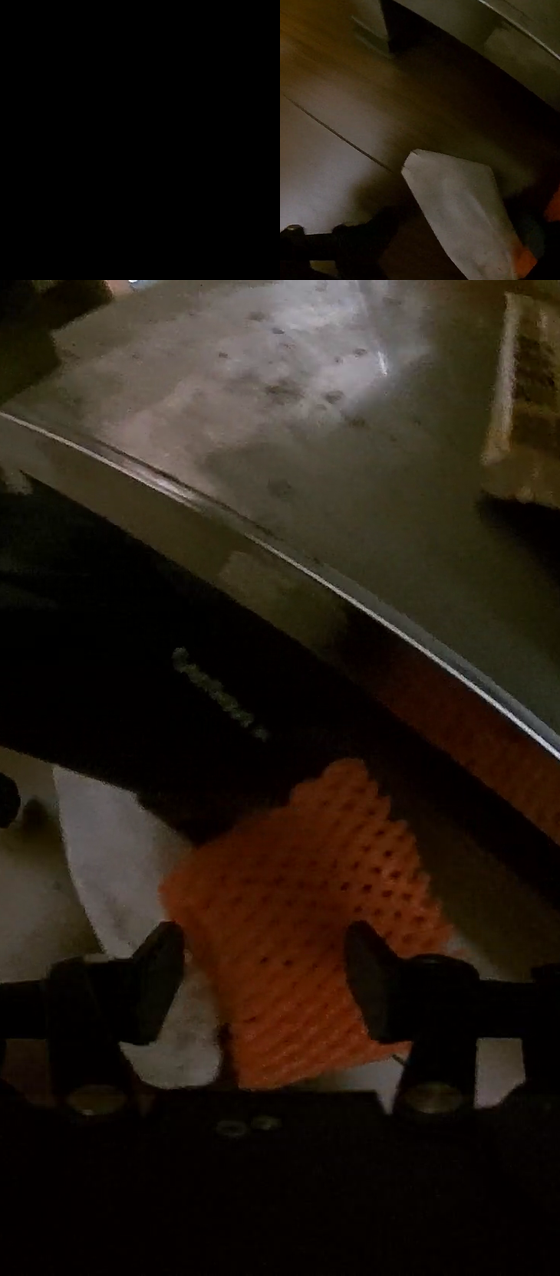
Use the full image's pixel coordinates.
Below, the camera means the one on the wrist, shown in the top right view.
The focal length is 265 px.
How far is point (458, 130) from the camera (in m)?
0.189
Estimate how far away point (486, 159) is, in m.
0.193
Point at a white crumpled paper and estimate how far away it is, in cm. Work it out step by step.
Position in the image: (460, 215)
Endpoints: (434, 234), (501, 198)
Apparent size = √((501 − 434)² + (234 − 198)²) = 76 px
Actual size ≈ 4.9 cm
Depth = focal length × actual size ÷ apparent size = 265 × 4.9 ÷ 76 = 17.1 cm
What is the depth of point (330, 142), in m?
0.175
